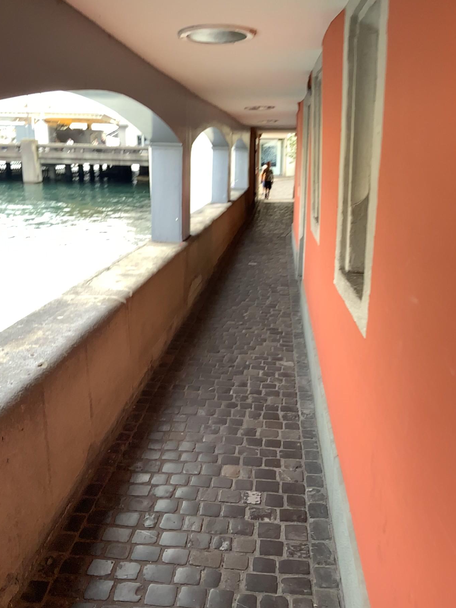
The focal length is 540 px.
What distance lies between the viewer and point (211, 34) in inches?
104

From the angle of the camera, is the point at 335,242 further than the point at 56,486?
Yes

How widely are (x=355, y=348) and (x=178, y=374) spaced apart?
1993mm

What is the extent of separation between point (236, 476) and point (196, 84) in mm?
3240

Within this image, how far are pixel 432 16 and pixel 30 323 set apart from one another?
2128 millimetres

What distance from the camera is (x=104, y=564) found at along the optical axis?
79.0 inches

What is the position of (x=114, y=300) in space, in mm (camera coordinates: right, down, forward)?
(-627, -18, 3000)

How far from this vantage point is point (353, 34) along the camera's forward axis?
85.1 inches

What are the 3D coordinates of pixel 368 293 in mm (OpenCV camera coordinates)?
(432, -33, 1672)

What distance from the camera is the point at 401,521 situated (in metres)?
1.16

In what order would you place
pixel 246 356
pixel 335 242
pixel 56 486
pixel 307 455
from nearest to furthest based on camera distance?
pixel 56 486 < pixel 335 242 < pixel 307 455 < pixel 246 356

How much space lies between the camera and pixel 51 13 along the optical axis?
203 centimetres

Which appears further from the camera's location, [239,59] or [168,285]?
[168,285]

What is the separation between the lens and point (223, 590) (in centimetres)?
190

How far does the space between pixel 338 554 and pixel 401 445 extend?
2.92 ft

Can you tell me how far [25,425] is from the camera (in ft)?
6.25

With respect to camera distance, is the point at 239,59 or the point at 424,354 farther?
the point at 239,59

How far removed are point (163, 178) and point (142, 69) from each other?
5.52 ft

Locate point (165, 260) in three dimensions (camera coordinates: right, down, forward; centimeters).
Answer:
(-48, -33, 413)

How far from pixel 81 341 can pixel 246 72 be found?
2.50 metres

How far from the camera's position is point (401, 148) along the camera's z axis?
1.24 metres

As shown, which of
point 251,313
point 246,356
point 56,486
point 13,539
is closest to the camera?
point 13,539

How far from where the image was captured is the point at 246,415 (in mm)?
3133
